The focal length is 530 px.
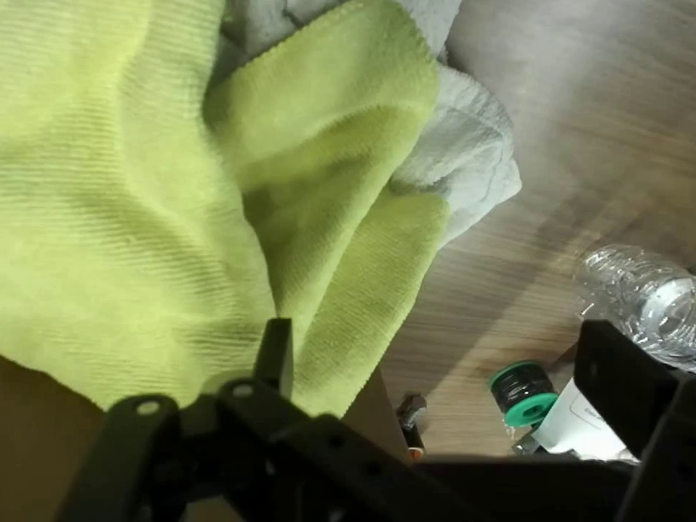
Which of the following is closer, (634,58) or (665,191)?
(634,58)

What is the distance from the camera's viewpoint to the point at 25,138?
0.465ft

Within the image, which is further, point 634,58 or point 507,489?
point 634,58

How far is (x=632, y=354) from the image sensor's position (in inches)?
5.31

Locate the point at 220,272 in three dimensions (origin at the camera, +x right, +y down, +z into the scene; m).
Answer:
(-0.039, 0.004, 0.162)

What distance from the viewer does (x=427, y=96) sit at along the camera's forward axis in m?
0.179

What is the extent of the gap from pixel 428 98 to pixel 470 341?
0.809 feet

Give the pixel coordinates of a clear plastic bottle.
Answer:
(668, 312)

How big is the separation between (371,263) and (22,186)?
0.391 ft

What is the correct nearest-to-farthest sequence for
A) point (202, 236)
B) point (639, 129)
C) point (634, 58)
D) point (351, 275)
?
point (202, 236) → point (351, 275) → point (634, 58) → point (639, 129)

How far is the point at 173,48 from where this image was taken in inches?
5.31

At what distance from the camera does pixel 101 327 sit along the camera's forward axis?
0.172m

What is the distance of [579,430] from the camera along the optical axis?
41.4 centimetres

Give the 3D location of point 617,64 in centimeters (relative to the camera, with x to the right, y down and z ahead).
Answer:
(12.6, -9.2, 25.3)

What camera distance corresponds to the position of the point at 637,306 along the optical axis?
31.8 centimetres

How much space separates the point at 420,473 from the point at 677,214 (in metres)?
0.336

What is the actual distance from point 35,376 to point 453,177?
7.43 inches

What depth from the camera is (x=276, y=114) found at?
0.162m
